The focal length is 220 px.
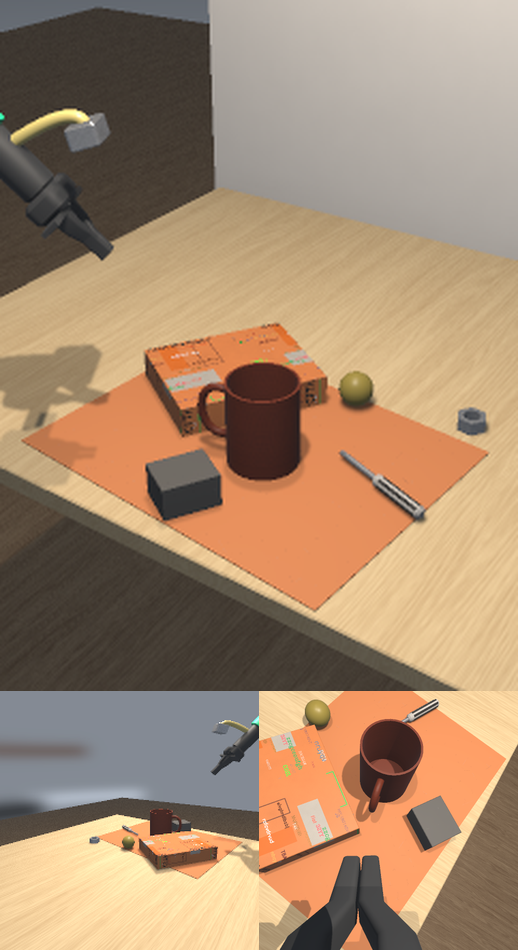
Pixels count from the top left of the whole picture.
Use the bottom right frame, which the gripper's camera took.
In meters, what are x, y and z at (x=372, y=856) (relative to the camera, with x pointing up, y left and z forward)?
(-0.018, 0.008, 0.110)

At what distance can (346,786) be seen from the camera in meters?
0.38

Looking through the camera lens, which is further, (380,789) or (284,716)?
(284,716)

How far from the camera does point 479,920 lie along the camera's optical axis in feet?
3.59

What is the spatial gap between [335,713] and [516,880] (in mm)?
1195

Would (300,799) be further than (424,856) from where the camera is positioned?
No

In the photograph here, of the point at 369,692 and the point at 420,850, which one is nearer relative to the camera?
the point at 420,850

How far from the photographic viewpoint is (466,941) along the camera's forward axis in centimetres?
106.2

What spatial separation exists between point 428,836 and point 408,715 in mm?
237

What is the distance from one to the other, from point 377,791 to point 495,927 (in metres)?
1.12

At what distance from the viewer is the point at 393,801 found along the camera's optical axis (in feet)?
1.25

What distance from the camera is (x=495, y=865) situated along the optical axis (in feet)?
3.87

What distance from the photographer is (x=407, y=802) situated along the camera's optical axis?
1.261ft

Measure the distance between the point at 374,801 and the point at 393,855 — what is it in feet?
0.35

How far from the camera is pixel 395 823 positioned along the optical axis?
0.37 meters

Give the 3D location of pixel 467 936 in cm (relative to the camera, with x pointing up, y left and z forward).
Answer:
(-55.3, -37.7, 106.9)

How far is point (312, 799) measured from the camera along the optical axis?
1.064ft
